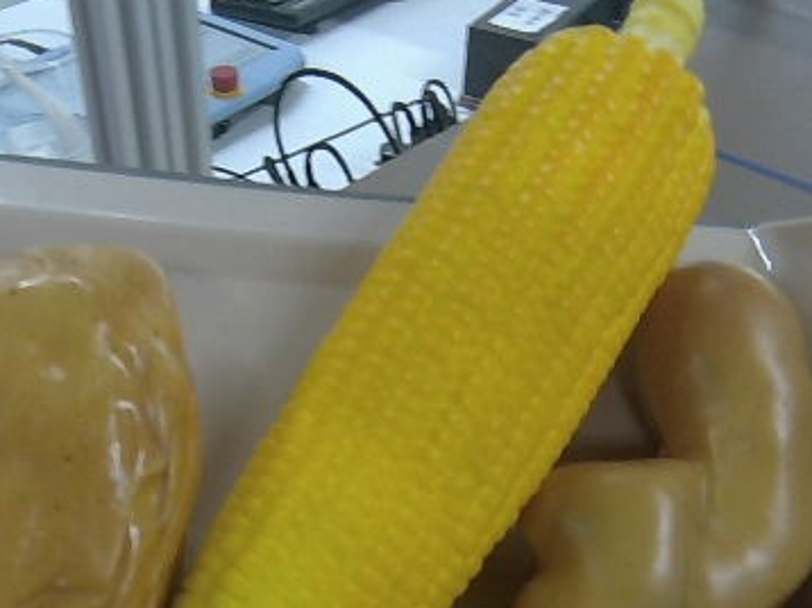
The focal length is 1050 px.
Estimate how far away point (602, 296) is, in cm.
21.2
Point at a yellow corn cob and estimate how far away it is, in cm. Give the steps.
Location: (472, 350)
Opposite edges: (307, 370), (519, 507)
Apparent size = √((519 − 307)² + (507 − 370)²) = 252 px
Actual size ≈ 4.7 cm
Depth = focal length × actual size ÷ apparent size = 1050 × 4.7 ÷ 252 = 19.6 cm
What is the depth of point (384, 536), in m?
0.182
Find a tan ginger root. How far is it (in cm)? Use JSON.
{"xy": [667, 554], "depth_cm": 19.7}
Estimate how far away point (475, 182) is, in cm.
21.4
